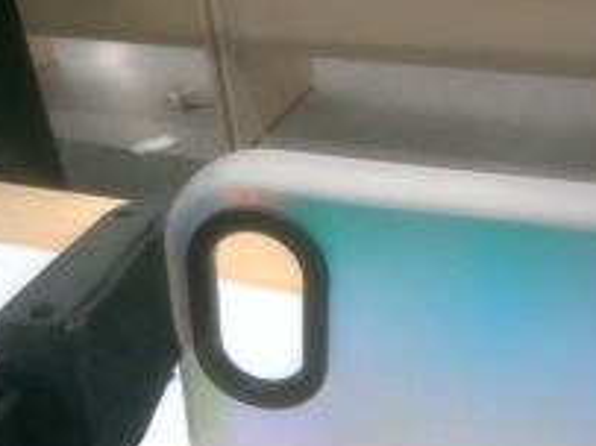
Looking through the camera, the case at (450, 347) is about 3 inches away.
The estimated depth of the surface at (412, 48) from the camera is 61 inches.
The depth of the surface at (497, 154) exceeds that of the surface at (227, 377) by 68 inches.
